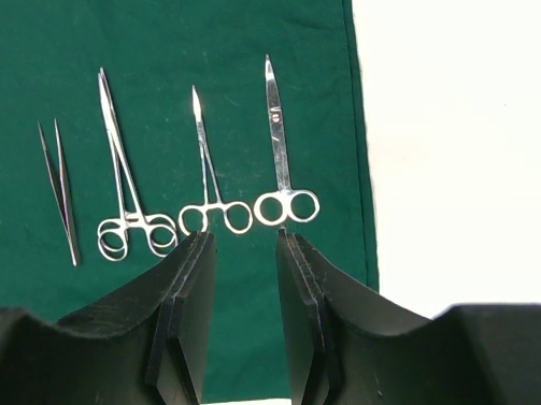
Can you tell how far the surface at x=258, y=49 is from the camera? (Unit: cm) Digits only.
31.8
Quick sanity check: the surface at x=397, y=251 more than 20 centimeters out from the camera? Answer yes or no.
Yes
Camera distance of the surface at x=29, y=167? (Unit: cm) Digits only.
35.6
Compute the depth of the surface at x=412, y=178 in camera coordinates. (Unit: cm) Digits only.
34.2
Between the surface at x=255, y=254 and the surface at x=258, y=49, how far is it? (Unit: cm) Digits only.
16.8
